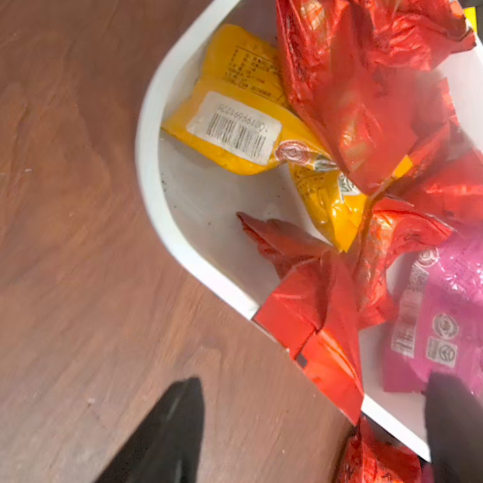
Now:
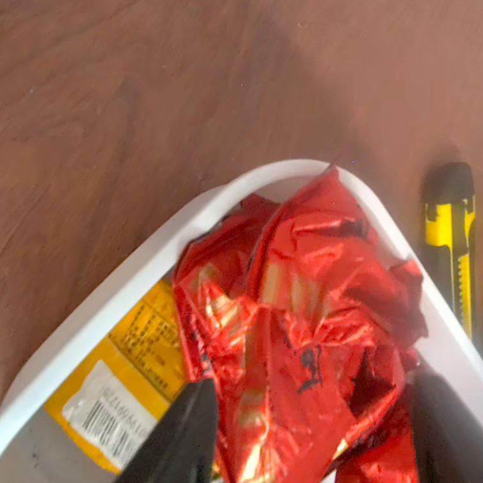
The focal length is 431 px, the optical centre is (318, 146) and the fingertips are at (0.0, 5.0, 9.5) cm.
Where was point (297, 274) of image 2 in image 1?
out of view
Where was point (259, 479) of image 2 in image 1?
[355, 145]
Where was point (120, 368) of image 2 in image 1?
[228, 91]
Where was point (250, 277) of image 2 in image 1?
out of view
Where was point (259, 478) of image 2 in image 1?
[355, 145]
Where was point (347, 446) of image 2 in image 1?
[412, 169]
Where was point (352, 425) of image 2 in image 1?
[415, 147]
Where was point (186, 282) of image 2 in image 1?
out of view
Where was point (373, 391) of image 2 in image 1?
[428, 127]
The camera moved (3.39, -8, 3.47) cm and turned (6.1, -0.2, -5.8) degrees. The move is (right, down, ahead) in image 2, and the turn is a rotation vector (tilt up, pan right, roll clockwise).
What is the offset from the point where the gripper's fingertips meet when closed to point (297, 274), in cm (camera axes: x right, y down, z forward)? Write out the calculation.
Match in image 1: out of view, so can't triangulate
Estimated depth ≈ 13.3 cm
Right of the camera ≈ -0.7 cm
Down from the camera ≈ 3.7 cm
Offset = (right, down, depth) − fingertips = (-0.7, 3.7, 13.3) − (0.0, 5.0, 9.5) = (-0.7, -1.3, 3.8) cm
Between the fingers? no
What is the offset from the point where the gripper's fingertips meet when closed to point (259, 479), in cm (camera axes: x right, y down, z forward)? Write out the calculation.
Match in image 1: (355, 145)
Lens distortion: small
Without the rotation = (355, 145) rotated by (-6.1, 0.2, 5.8) degrees = (354, 195)
Disparity in y = 195 − 479 = -284 px
Pixels from centre = 195 − 146 = 49 px
Depth = (focal length × move down − pixels from centre × move ahead) ÷ disparity = (431 × (-8) − 49 × 3.47) ÷ (-284) = (-3448 − 170.03) ÷ (-284) = -3618.03 ÷ (-284) = 12.7 cm
Right of the camera ≈ -1.7 cm
Down from the camera ≈ 9.2 cm
Offset = (right, down, depth) − fingertips = (-1.7, 9.2, 12.7) − (0.0, 5.0, 9.5) = (-1.7, 4.2, 3.2) cm
Between the fingers? no
